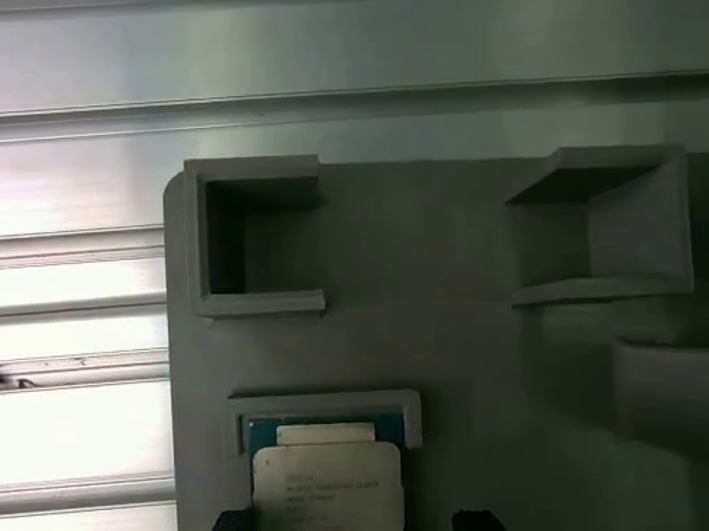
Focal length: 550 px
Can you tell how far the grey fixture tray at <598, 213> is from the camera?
around 17 centimeters

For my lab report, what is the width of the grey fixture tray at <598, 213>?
around 5 centimeters

